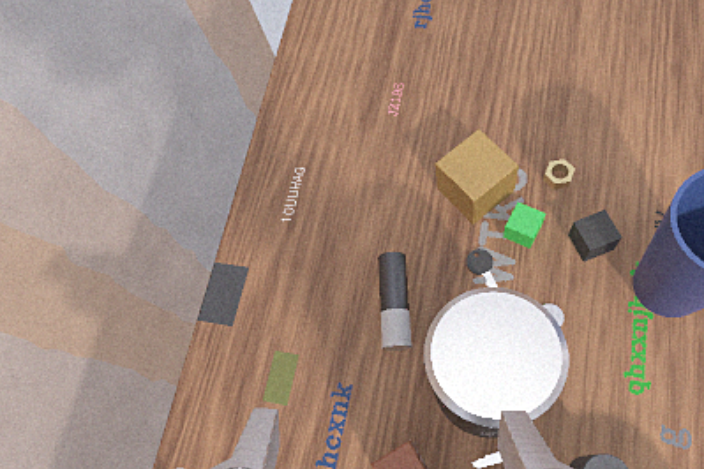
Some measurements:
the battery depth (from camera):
0.41 m
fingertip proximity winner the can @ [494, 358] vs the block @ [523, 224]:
the can
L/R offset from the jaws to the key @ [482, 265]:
right 0.08 m
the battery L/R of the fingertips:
right
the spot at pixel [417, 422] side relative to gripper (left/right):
right
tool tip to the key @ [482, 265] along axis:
0.25 m
